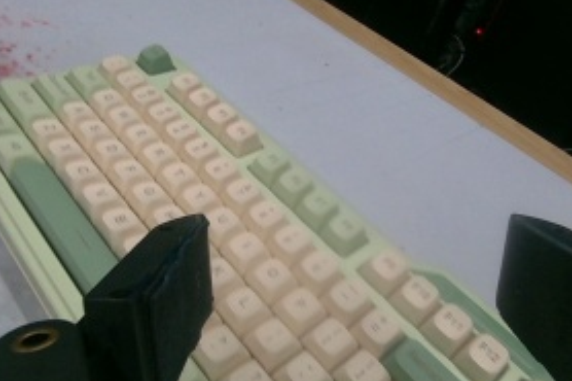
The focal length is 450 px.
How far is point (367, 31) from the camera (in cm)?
56.0
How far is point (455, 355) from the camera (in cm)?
19.0
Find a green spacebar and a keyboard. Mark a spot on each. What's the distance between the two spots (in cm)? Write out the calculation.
Green spacebar: at (77, 244), depth ≈ 18.6 cm
Keyboard: at (359, 375), depth ≈ 17.2 cm
Offset in the image plane ≈ 12.7 cm
Depth offset = 18.6 − 17.2 = 1.4 cm
Straight-line distance = √(offset in the image plane² + depth offset²) = √(12.7² + 1.4²) = 12.8 cm
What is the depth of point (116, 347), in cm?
6.7
